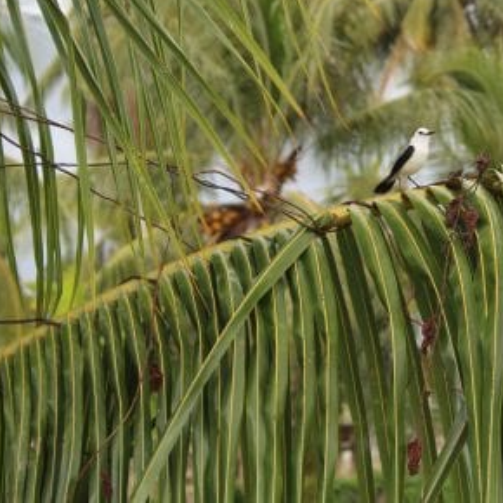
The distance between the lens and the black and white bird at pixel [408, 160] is 2.99 m.
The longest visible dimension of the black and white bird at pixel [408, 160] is 0.13 m.
